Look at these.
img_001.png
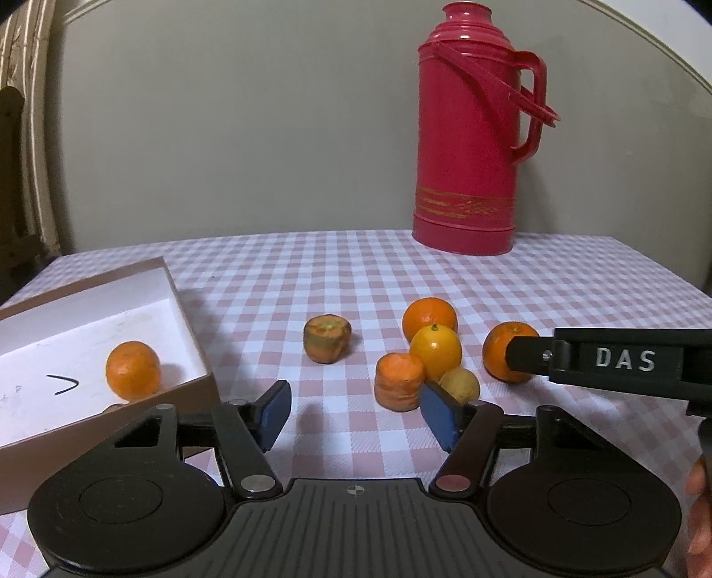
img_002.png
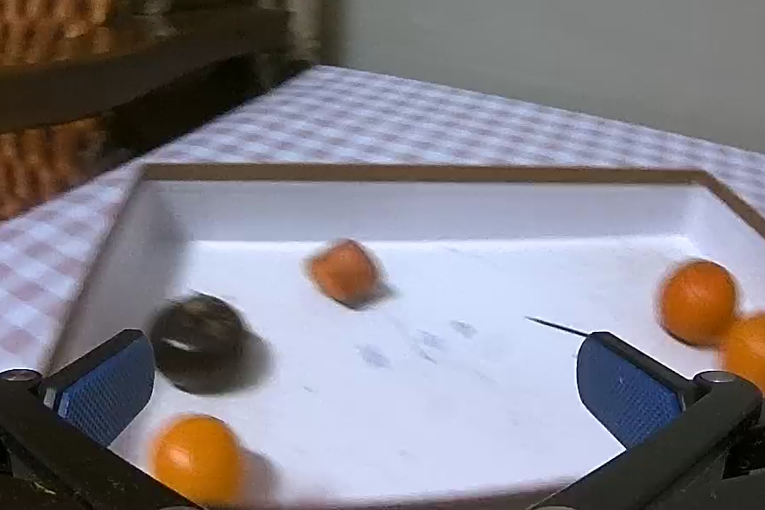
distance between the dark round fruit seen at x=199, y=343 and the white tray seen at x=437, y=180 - 0.161 metres.
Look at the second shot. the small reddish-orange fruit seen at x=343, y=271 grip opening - 0.027 metres.
